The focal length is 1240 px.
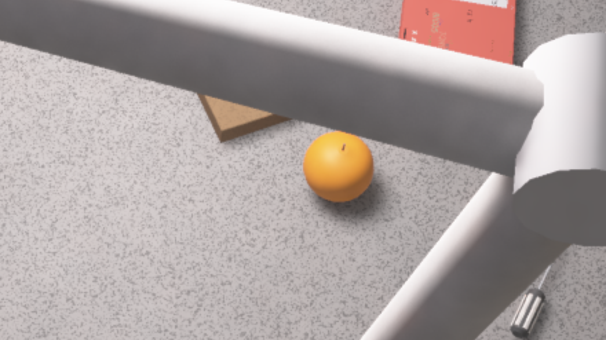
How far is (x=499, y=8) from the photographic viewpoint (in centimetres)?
134.3

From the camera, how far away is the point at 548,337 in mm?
1181

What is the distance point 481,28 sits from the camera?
132.7 cm

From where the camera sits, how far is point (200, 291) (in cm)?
116.4

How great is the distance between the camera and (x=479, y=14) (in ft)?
4.38

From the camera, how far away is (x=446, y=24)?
132.5 centimetres

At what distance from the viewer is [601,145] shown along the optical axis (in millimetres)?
506

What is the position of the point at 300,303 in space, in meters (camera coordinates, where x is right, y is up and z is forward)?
(-0.002, -0.125, 1.170)

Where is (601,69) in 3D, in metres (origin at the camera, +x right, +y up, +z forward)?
(0.124, 0.042, 0.525)

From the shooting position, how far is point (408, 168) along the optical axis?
1.26 meters

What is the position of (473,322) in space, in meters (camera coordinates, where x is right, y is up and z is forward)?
(0.089, -0.080, 0.663)

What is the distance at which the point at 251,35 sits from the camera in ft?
1.90
